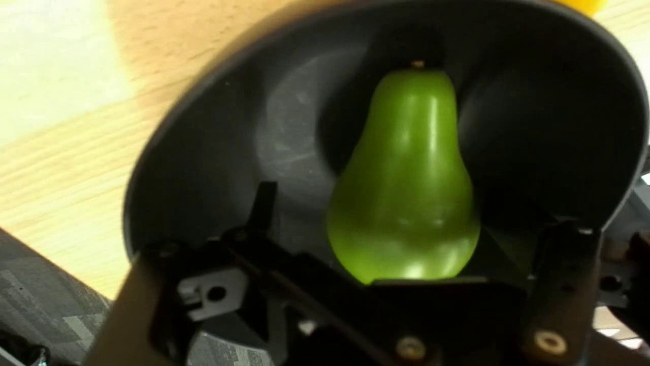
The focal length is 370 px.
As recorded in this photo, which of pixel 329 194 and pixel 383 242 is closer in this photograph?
pixel 383 242

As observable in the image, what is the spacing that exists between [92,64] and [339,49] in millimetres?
95

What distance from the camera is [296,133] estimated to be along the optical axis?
0.545 ft

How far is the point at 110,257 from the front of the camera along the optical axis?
8.47 inches

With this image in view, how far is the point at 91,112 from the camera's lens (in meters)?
0.156

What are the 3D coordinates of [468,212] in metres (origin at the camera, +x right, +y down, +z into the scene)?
(0.056, 0.011, 0.146)

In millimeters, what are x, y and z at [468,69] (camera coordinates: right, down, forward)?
(57, -46, 148)

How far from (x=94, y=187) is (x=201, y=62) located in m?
0.088

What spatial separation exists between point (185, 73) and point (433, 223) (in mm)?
113

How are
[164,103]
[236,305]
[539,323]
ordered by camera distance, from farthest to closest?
[164,103] → [236,305] → [539,323]

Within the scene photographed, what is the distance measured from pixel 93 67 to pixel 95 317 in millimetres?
1830

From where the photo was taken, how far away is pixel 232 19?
0.446 feet

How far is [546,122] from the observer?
0.481 feet

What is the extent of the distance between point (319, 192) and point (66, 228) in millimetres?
135

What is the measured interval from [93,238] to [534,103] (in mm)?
224

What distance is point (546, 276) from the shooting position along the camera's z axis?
8.8 cm

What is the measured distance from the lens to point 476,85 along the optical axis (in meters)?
0.153

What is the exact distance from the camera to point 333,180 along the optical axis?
0.187 meters

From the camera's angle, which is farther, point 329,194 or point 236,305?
point 329,194

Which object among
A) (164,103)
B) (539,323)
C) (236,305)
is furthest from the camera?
(164,103)

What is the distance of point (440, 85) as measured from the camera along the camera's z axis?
13.5 centimetres

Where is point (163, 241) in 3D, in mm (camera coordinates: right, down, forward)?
(-48, 16, 109)

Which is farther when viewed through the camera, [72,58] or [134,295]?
[72,58]
